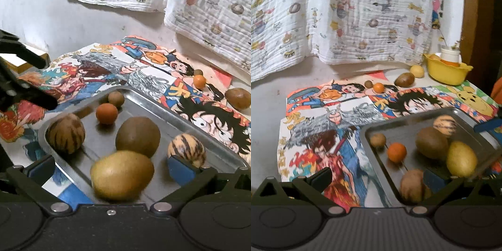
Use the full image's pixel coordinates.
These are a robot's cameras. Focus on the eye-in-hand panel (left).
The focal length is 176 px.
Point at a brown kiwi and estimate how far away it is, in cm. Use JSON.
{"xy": [137, 136], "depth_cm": 20.7}
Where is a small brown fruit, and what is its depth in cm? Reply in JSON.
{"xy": [116, 99], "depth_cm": 29.8}
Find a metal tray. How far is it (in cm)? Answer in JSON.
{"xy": [175, 114], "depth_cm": 29.1}
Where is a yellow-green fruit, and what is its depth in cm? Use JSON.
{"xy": [121, 174], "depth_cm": 16.0}
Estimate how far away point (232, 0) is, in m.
0.296
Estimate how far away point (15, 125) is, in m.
0.253
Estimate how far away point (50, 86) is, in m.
0.339
